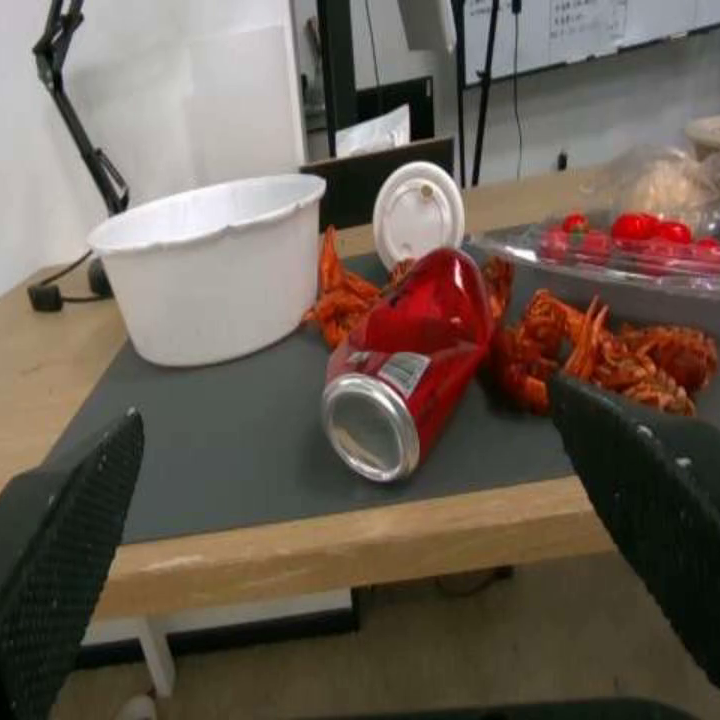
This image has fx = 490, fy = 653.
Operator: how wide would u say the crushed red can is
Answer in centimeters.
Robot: 7.4
